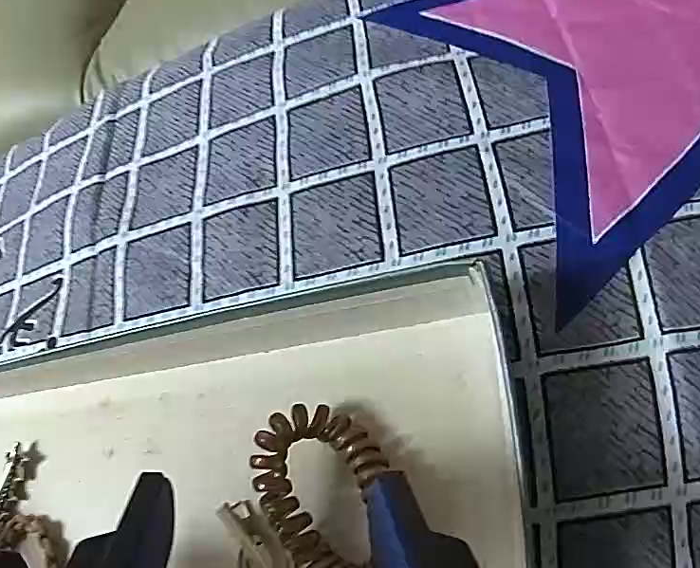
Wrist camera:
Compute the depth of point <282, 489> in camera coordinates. 16.0 centimeters
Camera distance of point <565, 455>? 15.2 centimeters
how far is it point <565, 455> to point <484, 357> 3.8 centimeters
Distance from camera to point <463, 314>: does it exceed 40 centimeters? No
